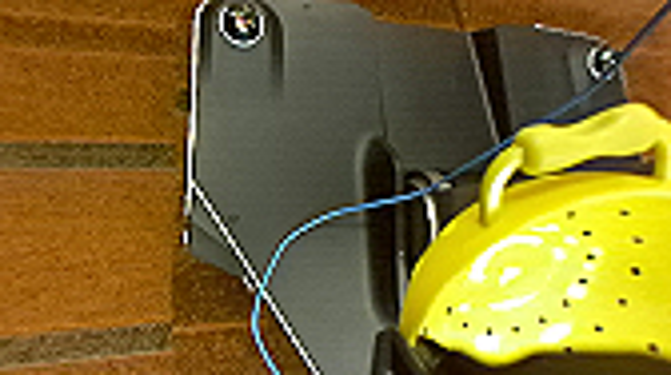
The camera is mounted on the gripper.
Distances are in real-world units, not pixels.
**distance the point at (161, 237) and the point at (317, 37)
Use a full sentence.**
The point at (161, 237) and the point at (317, 37) are 0.455 m apart.

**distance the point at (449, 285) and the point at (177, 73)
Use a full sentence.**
The point at (449, 285) and the point at (177, 73) are 0.700 m apart.

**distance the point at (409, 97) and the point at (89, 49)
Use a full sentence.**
The point at (409, 97) and the point at (89, 49) are 0.587 m apart.

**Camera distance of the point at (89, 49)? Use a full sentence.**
Looking through the camera, the point at (89, 49) is about 0.661 m away.

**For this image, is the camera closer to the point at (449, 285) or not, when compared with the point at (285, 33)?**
yes

